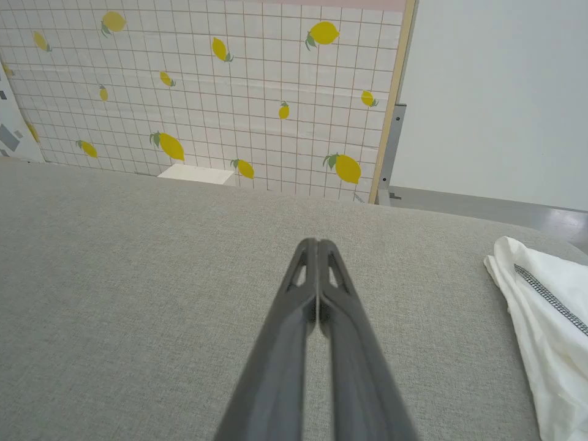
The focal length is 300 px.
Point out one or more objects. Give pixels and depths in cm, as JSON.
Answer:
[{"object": "garment", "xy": [582, 355], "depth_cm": 20.9}]

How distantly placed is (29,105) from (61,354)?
1.246m

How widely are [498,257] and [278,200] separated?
0.932ft

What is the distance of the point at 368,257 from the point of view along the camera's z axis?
0.341 metres

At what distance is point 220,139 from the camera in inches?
38.86

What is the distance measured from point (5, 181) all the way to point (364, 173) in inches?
32.22

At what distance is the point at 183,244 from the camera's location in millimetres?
348

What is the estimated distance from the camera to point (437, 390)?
8.68 inches

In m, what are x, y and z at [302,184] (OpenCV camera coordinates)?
(0.032, -0.119, 1.005)

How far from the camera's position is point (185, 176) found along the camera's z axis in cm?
100.2

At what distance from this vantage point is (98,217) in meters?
0.390

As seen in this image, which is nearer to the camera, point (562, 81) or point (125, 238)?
point (125, 238)

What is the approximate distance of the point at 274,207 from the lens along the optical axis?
425 millimetres

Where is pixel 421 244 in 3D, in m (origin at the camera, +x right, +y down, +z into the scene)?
(0.158, 0.030, 0.370)

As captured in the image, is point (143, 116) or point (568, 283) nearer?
point (568, 283)

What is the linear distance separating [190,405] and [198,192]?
0.305 meters

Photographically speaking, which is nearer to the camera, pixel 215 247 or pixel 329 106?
pixel 215 247

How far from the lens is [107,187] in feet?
1.525
